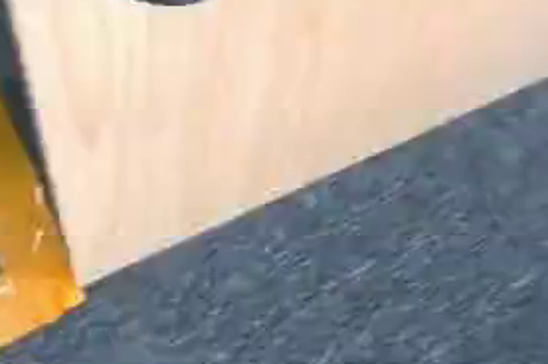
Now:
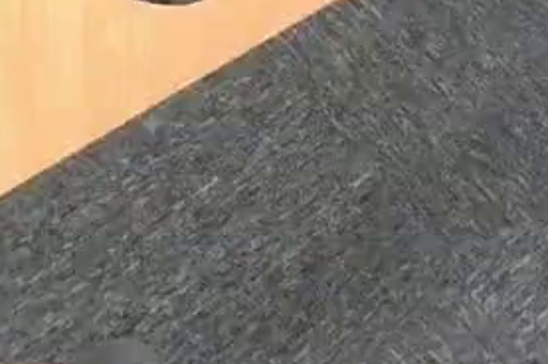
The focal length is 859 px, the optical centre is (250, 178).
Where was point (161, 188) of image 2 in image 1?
[314, 266]
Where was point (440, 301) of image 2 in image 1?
out of view
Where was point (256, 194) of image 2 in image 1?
[410, 283]
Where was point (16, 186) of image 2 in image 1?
[171, 247]
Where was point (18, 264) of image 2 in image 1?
[164, 324]
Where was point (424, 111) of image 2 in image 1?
out of view
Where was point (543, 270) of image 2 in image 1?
out of view
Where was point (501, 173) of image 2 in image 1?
out of view
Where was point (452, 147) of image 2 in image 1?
out of view
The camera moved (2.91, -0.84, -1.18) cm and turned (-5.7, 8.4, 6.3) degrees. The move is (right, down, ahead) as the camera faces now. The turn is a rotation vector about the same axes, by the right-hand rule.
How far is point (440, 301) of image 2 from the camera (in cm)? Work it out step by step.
In image 1: out of view, so can't triangulate
Depth by eye ~ 78.5 cm
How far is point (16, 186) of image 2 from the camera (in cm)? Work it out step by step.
In image 1: (171, 247)
Lens distortion: small
Without the rotation = (171, 247) rotated by (5.7, -8.4, -6.3) degrees = (46, 177)
Parallax in x = 46 - 16 = 30 px
Pixels from centre = 46 - 250 = -204 px
Depth = (focal length * move right - pixels from centre * move ahead) / parallax = (859 * 2.91 - (-204) * (-1.18)) / 30 = (2499.69 - 240.72) / 30 = 2258.97 / 30 = 75.3 cm
